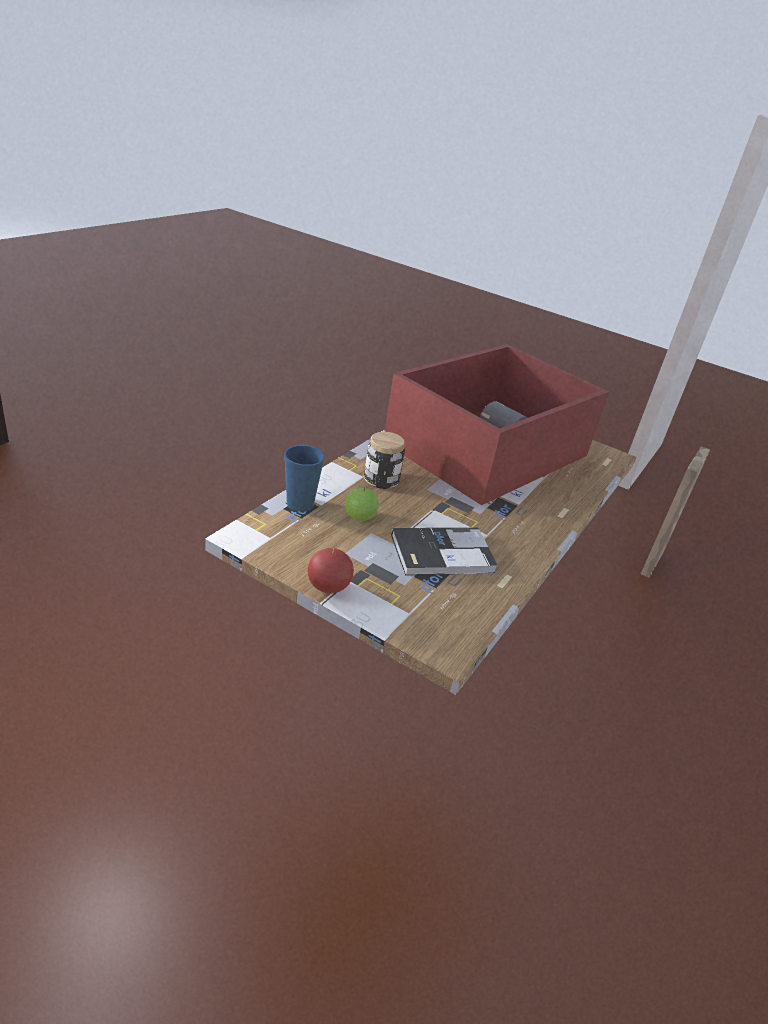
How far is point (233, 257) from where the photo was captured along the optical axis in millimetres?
5554

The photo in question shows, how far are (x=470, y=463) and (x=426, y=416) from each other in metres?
0.144

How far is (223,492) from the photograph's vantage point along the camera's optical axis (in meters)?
2.895

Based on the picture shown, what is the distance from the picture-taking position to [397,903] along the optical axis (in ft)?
5.360

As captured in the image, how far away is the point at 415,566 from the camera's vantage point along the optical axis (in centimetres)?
123.7

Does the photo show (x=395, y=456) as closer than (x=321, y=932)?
Yes

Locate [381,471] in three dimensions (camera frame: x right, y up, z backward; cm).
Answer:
(-0.5, 8.2, -143.3)

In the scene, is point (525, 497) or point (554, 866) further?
point (554, 866)

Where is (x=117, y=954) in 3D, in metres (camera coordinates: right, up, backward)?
(-0.551, -0.915, -1.469)

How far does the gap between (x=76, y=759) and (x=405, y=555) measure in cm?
114.4

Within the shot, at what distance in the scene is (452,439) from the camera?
146.5cm

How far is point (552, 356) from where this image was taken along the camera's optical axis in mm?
4728

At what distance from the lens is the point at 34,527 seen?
2549mm

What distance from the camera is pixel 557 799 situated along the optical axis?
1921 mm

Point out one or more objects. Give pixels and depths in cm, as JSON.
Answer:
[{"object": "book", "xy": [443, 551], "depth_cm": 128.5}, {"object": "cup", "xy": [302, 476], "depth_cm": 130.0}]

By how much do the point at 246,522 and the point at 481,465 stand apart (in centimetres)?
47.9

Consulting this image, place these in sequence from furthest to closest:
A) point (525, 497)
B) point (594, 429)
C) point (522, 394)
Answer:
point (522, 394)
point (594, 429)
point (525, 497)

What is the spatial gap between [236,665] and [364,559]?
1.052 metres
